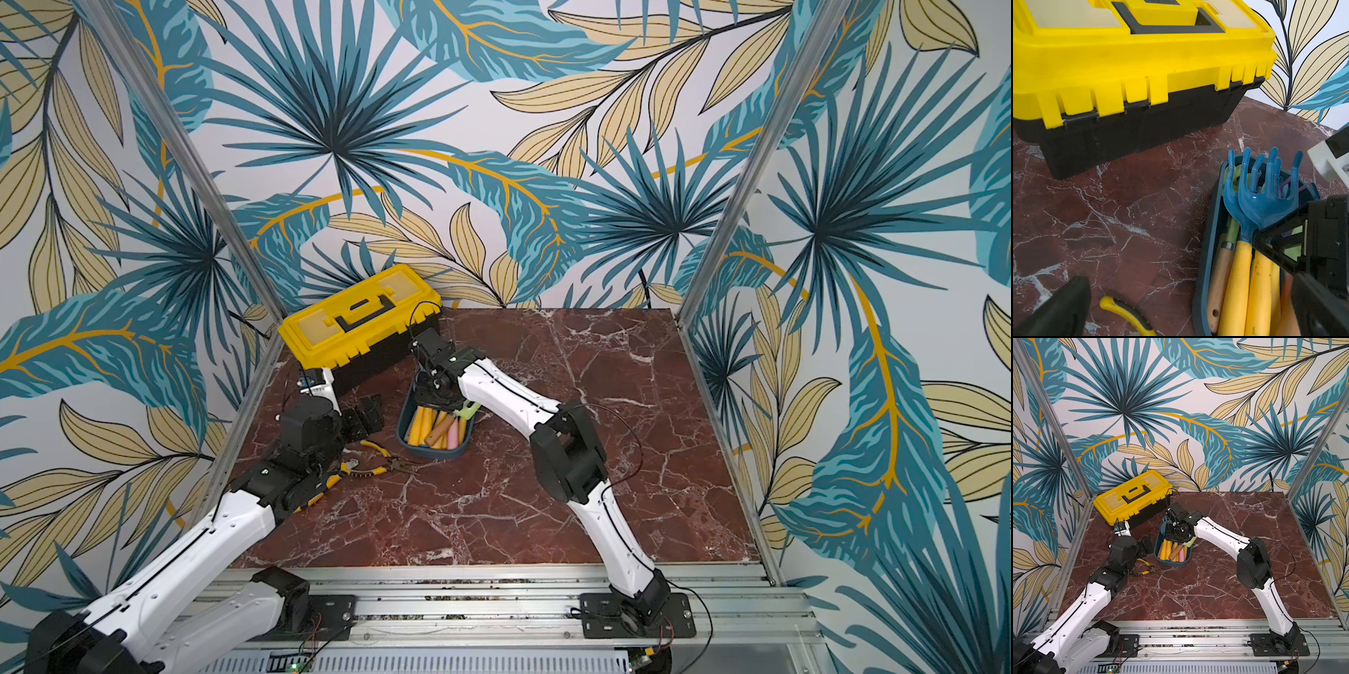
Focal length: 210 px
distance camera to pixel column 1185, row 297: 27 cm
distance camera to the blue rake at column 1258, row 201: 26 cm
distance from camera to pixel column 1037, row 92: 16 cm
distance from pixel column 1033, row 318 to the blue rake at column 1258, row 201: 24 cm
